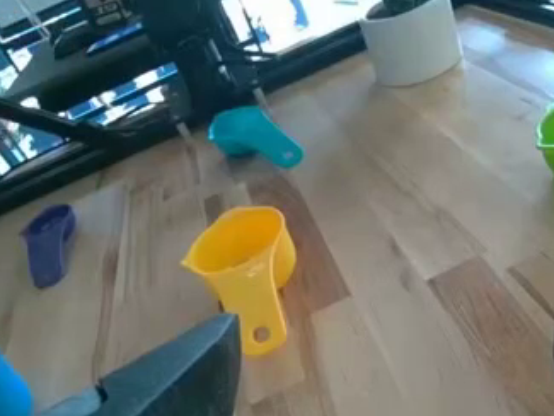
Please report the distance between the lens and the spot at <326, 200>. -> About 18.2 inches
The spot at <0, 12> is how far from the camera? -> About 133.4 inches
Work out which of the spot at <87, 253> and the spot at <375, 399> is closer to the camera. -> The spot at <375, 399>
